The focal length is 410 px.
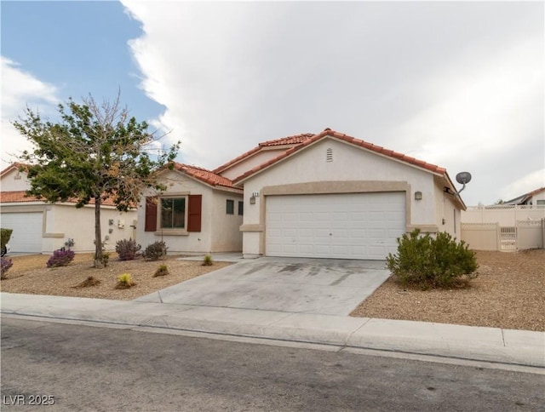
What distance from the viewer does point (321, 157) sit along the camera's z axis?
15445 mm

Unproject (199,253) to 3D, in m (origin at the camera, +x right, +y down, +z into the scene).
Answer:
(-3.18, 2.06, 17.97)

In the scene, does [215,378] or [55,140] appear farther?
[55,140]

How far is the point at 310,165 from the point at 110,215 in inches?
615

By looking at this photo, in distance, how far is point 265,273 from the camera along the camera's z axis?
12.7 meters

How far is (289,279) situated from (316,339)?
493cm

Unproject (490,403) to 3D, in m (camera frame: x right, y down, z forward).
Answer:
(2.18, 1.99, 4.14)

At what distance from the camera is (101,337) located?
7262 millimetres

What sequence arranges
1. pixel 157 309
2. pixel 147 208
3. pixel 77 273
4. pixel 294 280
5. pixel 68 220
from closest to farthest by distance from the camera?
pixel 157 309
pixel 294 280
pixel 77 273
pixel 147 208
pixel 68 220

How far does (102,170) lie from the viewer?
44.3ft

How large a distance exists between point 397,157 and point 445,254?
514 centimetres

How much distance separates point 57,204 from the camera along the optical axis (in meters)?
23.0

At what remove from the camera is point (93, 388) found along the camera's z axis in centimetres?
470

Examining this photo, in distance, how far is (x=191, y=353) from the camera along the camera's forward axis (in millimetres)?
6133

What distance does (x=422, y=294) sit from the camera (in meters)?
9.33

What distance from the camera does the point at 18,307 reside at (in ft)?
32.8

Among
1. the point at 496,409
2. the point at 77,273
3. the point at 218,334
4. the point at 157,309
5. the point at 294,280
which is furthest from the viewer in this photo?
the point at 77,273

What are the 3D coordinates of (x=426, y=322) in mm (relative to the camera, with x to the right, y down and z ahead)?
(2753, 2082, 7379)

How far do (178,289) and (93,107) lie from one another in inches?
287

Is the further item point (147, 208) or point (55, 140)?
point (147, 208)

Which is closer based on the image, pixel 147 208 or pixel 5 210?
pixel 147 208

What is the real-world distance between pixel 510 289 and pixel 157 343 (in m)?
7.83

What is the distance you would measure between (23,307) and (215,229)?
9083 mm
